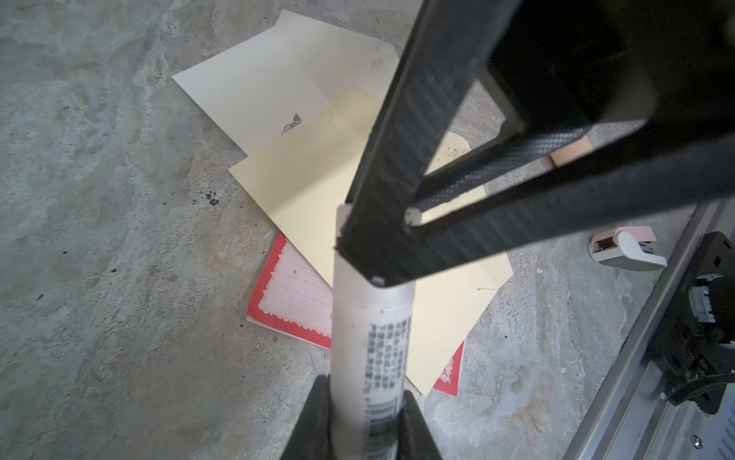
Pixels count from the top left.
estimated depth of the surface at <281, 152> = 22 cm
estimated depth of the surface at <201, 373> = 17 cm
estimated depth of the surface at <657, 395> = 24 cm
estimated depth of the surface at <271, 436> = 17 cm
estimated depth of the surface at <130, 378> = 16 cm
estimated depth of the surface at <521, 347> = 22 cm
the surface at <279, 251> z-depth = 20 cm
